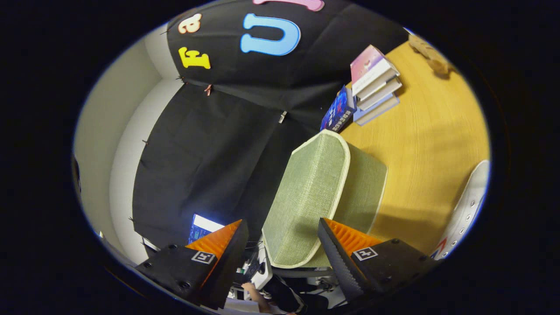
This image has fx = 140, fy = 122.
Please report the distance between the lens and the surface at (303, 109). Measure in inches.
38.4 inches
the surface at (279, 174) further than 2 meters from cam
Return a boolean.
False
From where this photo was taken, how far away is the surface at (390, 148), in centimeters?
25.7 centimeters
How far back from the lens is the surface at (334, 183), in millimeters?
212 millimeters
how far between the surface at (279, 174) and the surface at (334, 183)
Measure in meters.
0.780 meters
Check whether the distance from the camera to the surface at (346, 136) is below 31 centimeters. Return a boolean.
False
